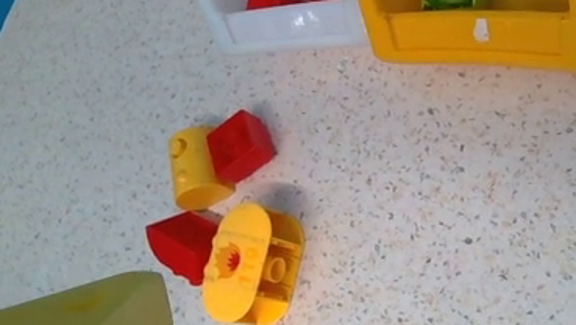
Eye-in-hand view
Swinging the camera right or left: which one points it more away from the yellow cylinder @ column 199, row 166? right
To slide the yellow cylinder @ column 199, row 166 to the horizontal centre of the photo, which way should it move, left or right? right
